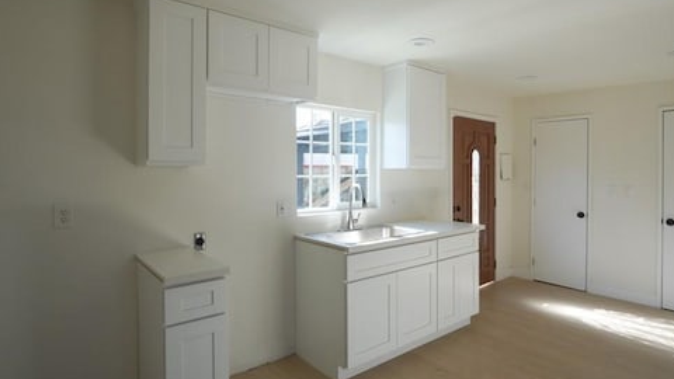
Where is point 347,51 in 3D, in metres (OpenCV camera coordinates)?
(0.09, -1.15, 3.28)

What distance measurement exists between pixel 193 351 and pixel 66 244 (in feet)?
3.07

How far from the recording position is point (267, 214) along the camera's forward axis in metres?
3.03

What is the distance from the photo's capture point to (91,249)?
2330 mm

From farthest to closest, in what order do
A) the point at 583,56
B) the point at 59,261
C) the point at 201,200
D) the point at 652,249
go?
the point at 652,249
the point at 583,56
the point at 201,200
the point at 59,261

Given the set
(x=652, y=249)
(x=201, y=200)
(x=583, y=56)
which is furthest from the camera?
(x=652, y=249)

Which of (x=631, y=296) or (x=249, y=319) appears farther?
(x=631, y=296)

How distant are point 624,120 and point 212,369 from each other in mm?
4675

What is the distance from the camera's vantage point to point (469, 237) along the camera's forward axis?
363 centimetres

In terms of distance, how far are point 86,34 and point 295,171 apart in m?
1.57

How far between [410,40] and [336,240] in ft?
5.31

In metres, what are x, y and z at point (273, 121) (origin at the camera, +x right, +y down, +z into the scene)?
(-0.47, -0.51, 3.02)

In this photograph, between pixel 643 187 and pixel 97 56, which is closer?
pixel 97 56

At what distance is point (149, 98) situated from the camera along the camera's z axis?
7.35 feet

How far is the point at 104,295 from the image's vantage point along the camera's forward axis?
238 cm

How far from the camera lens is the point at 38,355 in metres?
2.22

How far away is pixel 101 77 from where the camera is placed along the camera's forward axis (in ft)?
7.64

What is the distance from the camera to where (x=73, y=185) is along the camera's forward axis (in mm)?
2269

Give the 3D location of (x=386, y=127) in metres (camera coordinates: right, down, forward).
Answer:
(0.47, -0.59, 3.72)

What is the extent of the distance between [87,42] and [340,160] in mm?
1963

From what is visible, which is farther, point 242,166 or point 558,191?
point 558,191

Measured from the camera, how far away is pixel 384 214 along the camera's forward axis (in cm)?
382

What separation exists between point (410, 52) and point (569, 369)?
105 inches
